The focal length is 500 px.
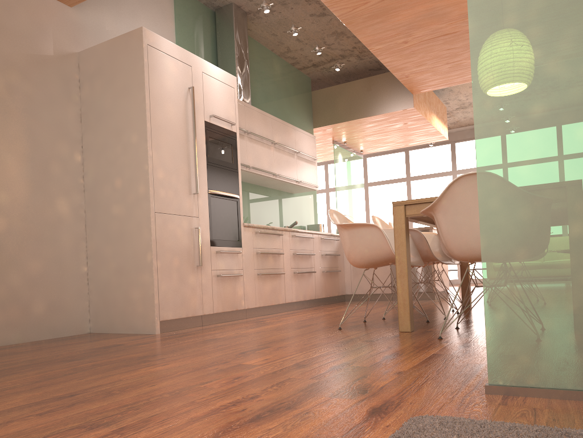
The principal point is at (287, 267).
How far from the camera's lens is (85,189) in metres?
4.06

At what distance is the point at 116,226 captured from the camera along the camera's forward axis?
3885 millimetres

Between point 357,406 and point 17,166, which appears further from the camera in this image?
point 17,166

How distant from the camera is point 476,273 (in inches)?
423

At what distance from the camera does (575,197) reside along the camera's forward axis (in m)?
1.39

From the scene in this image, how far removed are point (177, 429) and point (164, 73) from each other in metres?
3.30

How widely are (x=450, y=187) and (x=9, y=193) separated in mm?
2940

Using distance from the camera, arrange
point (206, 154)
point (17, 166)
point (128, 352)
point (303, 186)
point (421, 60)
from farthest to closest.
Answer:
point (303, 186)
point (421, 60)
point (206, 154)
point (17, 166)
point (128, 352)

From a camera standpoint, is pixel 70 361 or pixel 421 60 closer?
pixel 70 361

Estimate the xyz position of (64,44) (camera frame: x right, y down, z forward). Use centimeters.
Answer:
(-177, -176, 397)

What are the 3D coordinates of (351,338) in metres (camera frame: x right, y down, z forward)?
(0.37, 0.41, 2.93)

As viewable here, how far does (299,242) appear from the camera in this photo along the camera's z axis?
568 centimetres

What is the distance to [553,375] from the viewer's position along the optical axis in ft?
4.68

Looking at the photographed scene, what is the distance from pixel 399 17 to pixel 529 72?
3.85 meters

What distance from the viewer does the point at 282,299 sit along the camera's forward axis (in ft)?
17.3

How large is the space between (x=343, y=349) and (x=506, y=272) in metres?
1.18

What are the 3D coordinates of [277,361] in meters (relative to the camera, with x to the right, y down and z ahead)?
(-0.05, 0.42, 2.26)

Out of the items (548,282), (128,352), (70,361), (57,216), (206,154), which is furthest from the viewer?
(206,154)

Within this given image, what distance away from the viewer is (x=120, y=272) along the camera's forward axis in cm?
386

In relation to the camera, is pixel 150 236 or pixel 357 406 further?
pixel 150 236

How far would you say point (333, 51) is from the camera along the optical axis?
22.5 ft

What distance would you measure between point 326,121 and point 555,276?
659cm

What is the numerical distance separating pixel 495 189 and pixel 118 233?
3059mm
